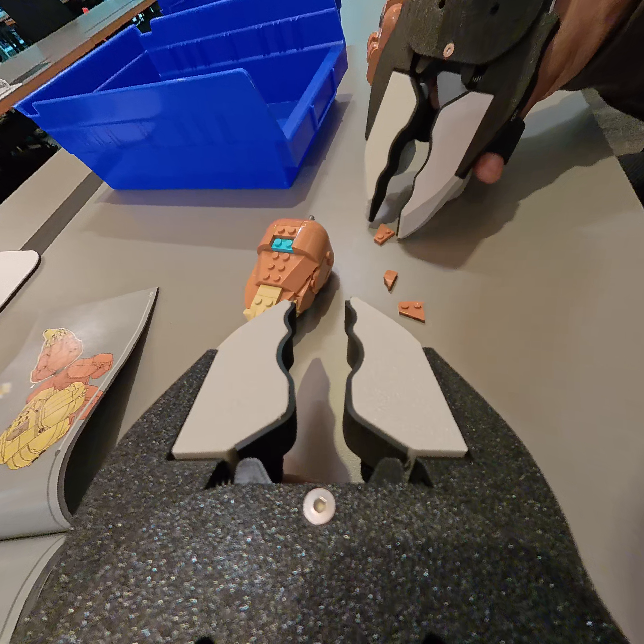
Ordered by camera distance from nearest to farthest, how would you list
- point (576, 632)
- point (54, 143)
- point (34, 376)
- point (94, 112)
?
point (576, 632)
point (34, 376)
point (94, 112)
point (54, 143)

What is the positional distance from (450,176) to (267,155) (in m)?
0.167

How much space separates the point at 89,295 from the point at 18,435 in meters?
0.142

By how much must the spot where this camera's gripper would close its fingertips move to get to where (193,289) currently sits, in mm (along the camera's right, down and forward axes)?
(-113, -19, 95)

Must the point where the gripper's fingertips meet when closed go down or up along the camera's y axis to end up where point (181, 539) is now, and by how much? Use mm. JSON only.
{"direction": "down", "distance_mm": 46}

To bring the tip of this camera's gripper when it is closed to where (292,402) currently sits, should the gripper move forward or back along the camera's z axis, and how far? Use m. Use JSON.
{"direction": "back", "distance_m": 0.069}

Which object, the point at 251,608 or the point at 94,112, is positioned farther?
the point at 94,112

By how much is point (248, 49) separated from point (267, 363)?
0.454m

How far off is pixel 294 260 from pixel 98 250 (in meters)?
0.268

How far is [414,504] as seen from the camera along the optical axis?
50 mm

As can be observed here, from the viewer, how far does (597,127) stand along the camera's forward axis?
0.768ft

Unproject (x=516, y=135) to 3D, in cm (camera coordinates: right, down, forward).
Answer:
(12.5, -12.0, 17.4)

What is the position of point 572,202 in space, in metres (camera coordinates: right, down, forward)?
(0.186, -0.089, 0.201)

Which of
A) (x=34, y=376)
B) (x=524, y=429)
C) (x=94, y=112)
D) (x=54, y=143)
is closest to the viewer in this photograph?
(x=524, y=429)

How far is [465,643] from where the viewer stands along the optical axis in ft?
0.118

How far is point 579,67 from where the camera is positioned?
0.556 feet

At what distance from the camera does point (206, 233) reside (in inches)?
10.83

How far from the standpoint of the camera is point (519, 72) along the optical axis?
14.0 cm

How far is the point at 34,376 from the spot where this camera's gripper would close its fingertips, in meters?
0.241

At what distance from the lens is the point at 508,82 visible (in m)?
0.144

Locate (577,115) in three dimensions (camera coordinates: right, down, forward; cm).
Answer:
(23.3, -18.9, 24.7)

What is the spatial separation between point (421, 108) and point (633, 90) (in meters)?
0.156

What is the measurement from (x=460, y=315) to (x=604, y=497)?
0.347ft

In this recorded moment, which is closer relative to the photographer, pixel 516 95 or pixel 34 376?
pixel 516 95

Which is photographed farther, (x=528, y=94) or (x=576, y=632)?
(x=528, y=94)

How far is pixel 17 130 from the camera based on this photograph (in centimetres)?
143.7

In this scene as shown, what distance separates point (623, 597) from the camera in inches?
4.13
